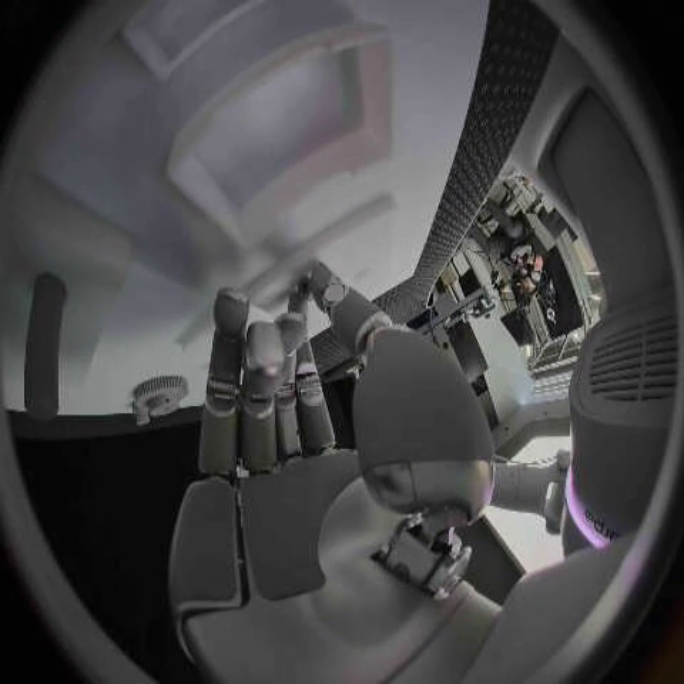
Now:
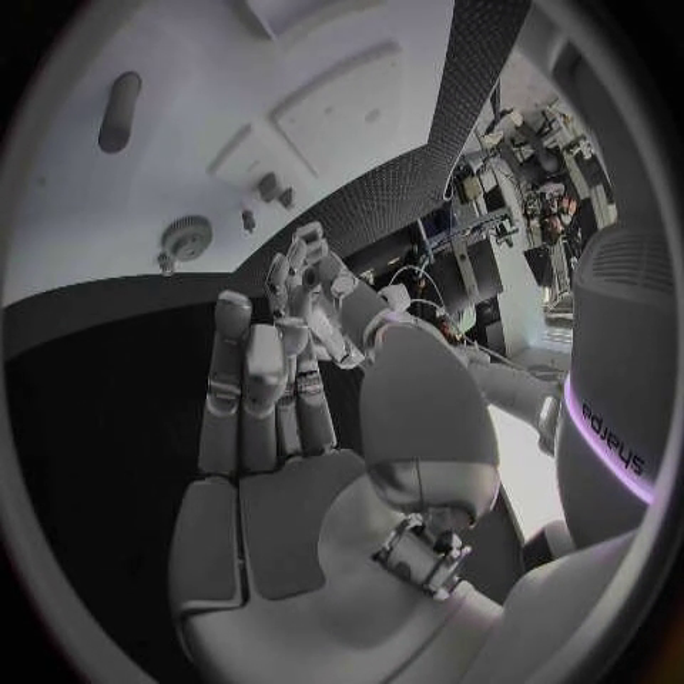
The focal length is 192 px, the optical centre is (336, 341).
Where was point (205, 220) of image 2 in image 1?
[181, 378]
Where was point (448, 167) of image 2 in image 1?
[431, 283]
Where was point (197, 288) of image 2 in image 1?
[177, 417]
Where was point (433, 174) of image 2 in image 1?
[417, 293]
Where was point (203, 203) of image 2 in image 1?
[176, 366]
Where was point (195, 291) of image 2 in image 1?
[175, 419]
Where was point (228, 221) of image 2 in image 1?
[206, 375]
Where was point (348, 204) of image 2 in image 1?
[333, 337]
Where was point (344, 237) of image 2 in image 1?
[329, 359]
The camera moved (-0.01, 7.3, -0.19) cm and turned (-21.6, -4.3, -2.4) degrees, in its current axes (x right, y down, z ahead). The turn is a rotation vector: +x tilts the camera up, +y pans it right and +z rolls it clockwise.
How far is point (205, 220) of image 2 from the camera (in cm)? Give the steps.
Same point in image 1: (181, 378)
Lens distortion: too large to triangulate
Depth by eye ≈ 17.6 cm
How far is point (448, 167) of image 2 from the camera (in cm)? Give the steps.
Same point in image 1: (431, 283)
Lens distortion: too large to triangulate
Depth by eye ≈ 29.1 cm
